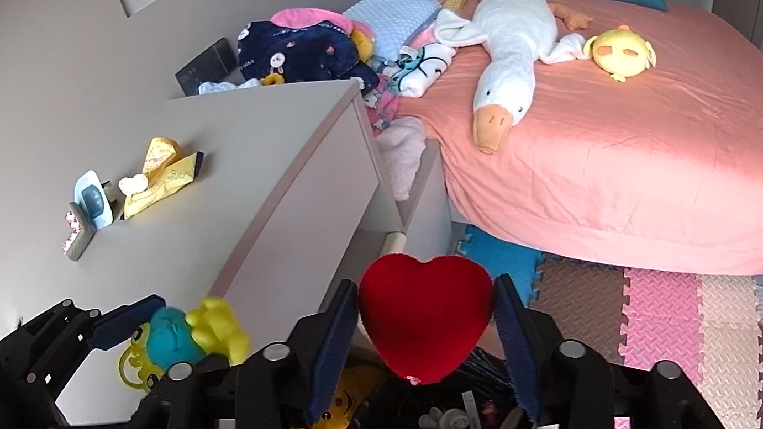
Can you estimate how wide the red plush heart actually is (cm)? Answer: Best guess: 4.2 cm.
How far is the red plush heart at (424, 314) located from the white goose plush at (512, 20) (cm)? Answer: The distance is about 96.6 cm.
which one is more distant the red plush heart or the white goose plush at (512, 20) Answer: The more distant is the white goose plush.
